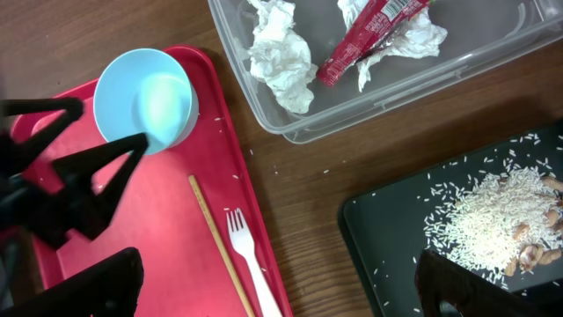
Looking through the gripper camera, what's the vertical distance between the gripper's aim line and the tissue at 282,69? Give it in m. Digits only. Count down as positive.
Answer:
-0.032
Would moving the gripper 0.11 m in its pointing direction leave it still before the fork?
Answer:
Yes
Distance from the end of the fingers to the black tray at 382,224, please. Give it in m. Digits only.
Answer:
0.250
Quick check: fingertips to the chopstick, along the approach axis, how far? Give it in m. Digits only.
Answer:
0.225
Estimate how much forward motion is left before the fingertips come level with the tissue at 282,69. Give it in m. Digits only.
Answer:
0.233
Gripper needs to go left or right to reach the chopstick?
Answer:
left
How far do I need to slide sideways to line up with the fork? Give it in m. Digits only. Count left as positive.
Answer:
0.047
